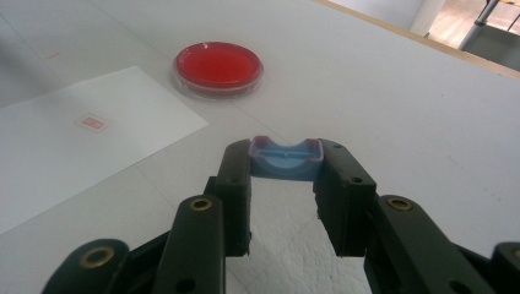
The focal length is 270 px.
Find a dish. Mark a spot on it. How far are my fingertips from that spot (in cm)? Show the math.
Where the fingertips would meet: at (280, 162), depth: about 11.2 cm
Dish: at (218, 66), depth: about 23.6 cm
Forward = object depth - fingertip depth = 23.6 - 11.2 = 12.4 cm
Right of the fingertips: about -4.5 cm
Down from the fingertips: about -7.7 cm
Distance = sqrt(forward^2 + right^2 + down^2) = sqrt(12.4^2 + (-4.5)^2 + (-7.7)^2) = 15.3 cm
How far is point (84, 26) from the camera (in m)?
0.286
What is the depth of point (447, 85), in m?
0.286
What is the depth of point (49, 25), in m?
0.279
